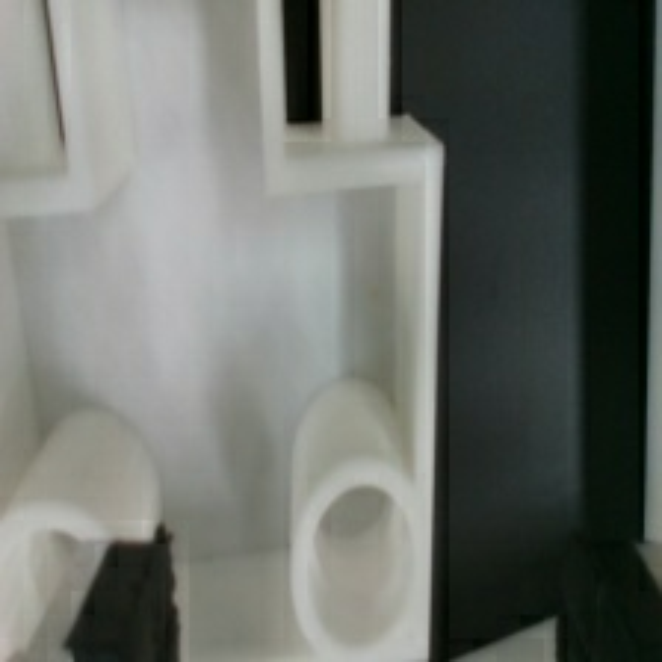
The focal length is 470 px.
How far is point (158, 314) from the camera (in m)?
0.12
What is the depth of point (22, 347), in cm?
11.6
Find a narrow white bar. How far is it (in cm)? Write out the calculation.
Location: (356, 33)
Opposite edges: (323, 70), (388, 70)
Apparent size = 388 - 323 = 65 px
Real size ≈ 1.4 cm
Depth = focal length * real size / apparent size = 470 * 1.4 / 65 = 10.1 cm
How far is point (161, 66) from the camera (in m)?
0.11
